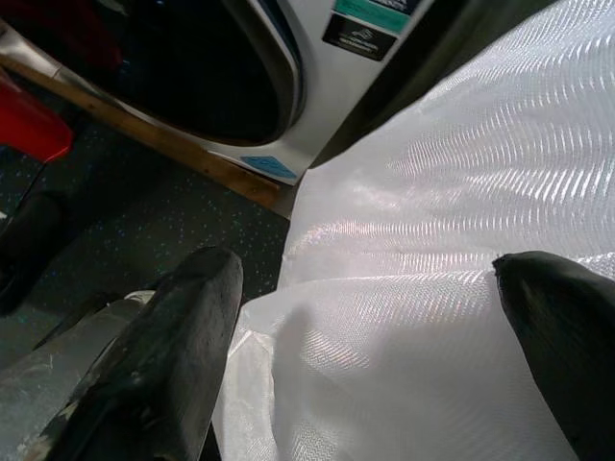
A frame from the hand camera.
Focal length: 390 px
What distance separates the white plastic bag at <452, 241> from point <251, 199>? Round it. About 64 cm.
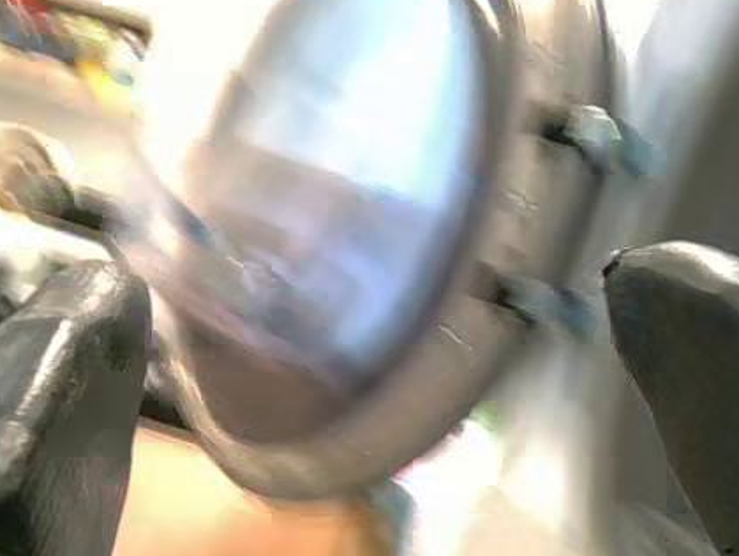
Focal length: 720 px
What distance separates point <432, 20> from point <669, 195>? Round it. About 15 cm.
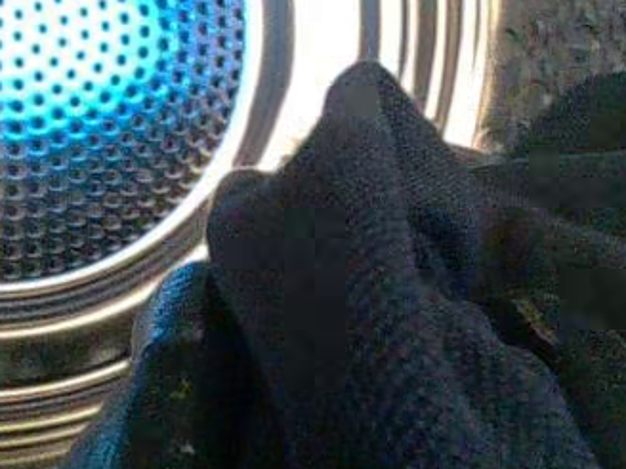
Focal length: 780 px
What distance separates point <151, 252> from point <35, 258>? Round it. About 7 cm.
